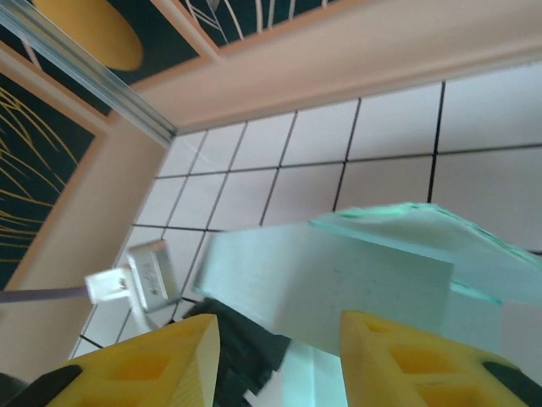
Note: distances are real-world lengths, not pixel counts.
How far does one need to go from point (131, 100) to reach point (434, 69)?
1.792 feet

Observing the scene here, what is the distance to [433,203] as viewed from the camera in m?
0.318

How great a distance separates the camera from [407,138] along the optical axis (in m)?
0.368

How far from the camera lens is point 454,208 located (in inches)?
11.99

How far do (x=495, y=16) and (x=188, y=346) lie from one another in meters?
0.418

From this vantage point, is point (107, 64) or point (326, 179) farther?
point (107, 64)

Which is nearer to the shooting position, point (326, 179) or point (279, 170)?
point (326, 179)

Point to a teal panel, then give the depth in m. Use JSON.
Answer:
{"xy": [339, 288], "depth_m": 0.120}

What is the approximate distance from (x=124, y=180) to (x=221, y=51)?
1.108 feet

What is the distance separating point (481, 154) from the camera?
313mm

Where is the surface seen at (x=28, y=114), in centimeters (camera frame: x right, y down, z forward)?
(-40.4, -15.5, 55.2)

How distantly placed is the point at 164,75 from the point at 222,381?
1.765 ft

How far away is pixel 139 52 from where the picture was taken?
0.548m

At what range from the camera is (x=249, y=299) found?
154 mm

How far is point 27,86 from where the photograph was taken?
55.0 centimetres

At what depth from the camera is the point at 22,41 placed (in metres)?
0.543

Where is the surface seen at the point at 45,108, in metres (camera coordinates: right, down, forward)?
(-0.389, -0.170, 0.571)
